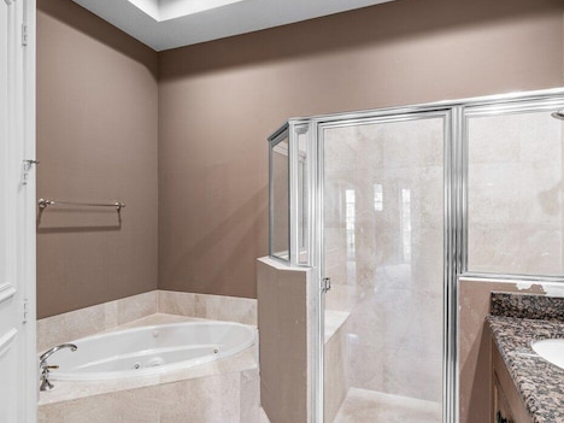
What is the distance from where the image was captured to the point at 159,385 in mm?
1989

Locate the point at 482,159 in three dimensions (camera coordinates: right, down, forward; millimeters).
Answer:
(947, -243, 1609)

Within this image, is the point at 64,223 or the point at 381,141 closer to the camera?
the point at 381,141

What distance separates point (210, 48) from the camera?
10.2 feet

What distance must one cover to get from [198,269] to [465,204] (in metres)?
2.27

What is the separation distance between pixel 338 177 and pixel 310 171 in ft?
0.67

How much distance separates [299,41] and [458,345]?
2.37 m

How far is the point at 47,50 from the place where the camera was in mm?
2498

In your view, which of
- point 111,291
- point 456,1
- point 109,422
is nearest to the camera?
point 109,422

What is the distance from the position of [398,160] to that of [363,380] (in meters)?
1.36

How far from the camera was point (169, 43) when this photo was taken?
10.5 ft

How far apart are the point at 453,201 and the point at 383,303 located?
0.86 meters

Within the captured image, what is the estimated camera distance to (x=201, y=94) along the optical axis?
315 centimetres

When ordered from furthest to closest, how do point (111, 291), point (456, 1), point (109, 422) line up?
1. point (111, 291)
2. point (456, 1)
3. point (109, 422)

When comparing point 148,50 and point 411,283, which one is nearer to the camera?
point 411,283

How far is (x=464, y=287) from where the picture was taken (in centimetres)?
149

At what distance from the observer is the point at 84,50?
2.75m

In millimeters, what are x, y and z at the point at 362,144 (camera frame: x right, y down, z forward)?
(452, -374, 1961)

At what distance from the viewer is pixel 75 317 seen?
258 centimetres

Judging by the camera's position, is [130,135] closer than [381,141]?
No

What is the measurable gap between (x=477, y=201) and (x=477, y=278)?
14.7 inches

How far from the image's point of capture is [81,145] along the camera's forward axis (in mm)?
2712

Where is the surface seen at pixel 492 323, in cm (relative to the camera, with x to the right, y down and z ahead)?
(83, 44, 133)
